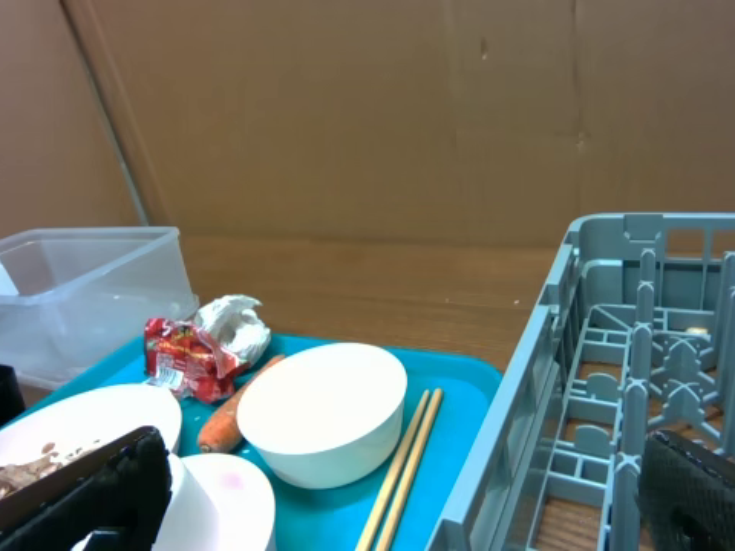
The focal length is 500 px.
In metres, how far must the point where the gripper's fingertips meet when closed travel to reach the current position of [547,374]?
0.229

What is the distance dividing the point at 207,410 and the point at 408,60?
0.456m

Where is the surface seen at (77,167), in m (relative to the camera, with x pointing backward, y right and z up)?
(-0.978, -0.550, 0.206)

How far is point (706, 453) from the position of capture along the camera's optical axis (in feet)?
0.250

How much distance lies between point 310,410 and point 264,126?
0.543 meters

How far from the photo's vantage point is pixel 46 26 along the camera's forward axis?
0.898m

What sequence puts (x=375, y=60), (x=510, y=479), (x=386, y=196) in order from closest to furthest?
1. (x=510, y=479)
2. (x=375, y=60)
3. (x=386, y=196)

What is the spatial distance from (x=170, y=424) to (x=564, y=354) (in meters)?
0.307

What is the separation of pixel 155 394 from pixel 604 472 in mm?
356

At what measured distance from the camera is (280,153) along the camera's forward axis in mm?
776

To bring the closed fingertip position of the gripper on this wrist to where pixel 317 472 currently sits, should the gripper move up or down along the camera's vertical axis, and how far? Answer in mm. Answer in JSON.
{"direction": "down", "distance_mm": 88}

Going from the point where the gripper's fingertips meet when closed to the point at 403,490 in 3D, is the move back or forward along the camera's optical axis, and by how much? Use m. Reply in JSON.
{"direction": "forward", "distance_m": 0.218}

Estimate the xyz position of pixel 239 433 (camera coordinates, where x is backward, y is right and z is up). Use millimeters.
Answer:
(-378, -95, -118)

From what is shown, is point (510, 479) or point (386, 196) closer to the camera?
point (510, 479)

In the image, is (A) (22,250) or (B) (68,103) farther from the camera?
(B) (68,103)

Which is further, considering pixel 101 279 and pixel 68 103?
pixel 68 103

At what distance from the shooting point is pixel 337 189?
2.459 ft

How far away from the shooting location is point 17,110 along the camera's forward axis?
2.899 ft

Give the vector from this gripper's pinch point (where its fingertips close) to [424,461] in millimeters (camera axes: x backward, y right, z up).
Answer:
(-244, 33, -93)

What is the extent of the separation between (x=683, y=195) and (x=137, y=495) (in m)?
0.587

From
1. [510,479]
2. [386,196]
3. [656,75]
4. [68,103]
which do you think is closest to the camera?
[510,479]

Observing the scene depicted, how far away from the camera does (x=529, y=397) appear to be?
26.1 cm

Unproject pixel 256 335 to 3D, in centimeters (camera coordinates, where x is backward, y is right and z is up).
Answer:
(-47.7, -10.4, -5.7)

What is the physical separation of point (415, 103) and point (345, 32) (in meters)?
0.127

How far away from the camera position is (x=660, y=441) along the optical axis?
0.085 metres

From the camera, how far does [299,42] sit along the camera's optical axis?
0.672 m

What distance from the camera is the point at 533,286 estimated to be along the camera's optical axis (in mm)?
537
